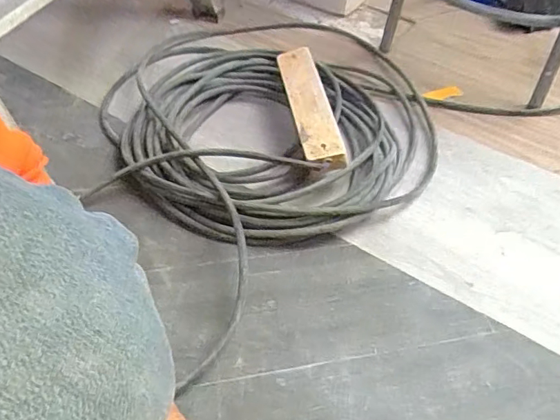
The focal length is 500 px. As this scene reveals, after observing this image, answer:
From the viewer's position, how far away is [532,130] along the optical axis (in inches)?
32.06

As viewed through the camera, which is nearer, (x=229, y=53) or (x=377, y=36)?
(x=229, y=53)

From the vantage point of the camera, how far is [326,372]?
53.0cm

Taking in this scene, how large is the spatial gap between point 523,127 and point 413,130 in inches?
7.44

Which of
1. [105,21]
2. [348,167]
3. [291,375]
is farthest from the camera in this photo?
[105,21]

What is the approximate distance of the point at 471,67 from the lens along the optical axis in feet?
3.317

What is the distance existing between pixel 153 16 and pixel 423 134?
0.589 m

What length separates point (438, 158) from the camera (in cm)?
75.9

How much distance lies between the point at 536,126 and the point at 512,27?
0.853ft

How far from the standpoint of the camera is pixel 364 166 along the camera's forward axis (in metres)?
0.709

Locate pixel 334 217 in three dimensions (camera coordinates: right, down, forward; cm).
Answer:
(7.0, 1.0, 63.4)

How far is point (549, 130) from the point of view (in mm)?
809

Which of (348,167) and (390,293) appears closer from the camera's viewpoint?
(390,293)

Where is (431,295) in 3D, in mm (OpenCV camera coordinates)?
(184, 104, 604)

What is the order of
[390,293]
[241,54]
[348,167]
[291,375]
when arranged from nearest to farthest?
[291,375] → [390,293] → [348,167] → [241,54]

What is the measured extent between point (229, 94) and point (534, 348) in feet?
1.904

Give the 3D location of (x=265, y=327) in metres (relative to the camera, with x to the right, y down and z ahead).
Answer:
(-0.016, 0.133, 0.563)

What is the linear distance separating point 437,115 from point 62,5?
74.2cm

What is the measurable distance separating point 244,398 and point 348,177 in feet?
1.108

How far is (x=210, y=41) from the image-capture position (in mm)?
965

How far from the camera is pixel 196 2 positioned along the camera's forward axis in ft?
3.402

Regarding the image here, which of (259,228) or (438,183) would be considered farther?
(438,183)

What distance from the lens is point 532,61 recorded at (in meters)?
0.966
